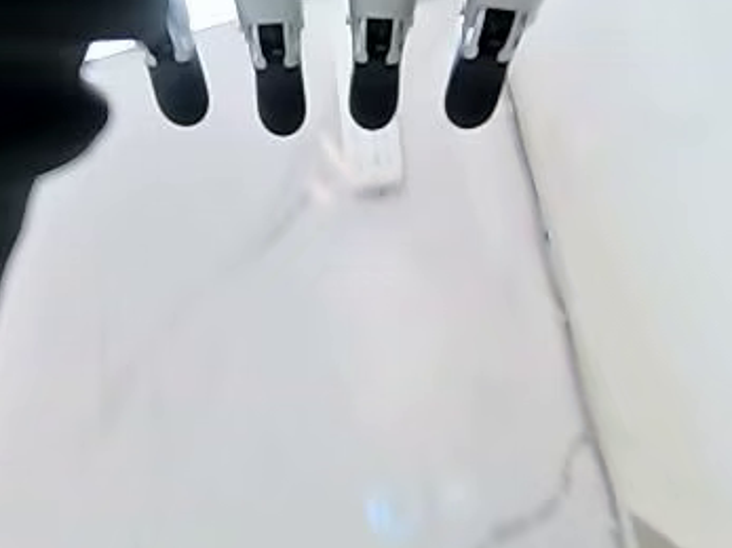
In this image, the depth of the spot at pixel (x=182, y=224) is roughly 76.7 centimeters.
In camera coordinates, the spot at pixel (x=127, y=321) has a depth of 74.9 centimeters.
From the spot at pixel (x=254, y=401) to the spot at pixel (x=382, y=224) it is 24.1 centimeters.
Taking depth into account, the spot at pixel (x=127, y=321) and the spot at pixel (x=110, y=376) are 6.3 centimeters apart.
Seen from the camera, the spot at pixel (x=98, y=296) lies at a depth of 75.8 centimeters.
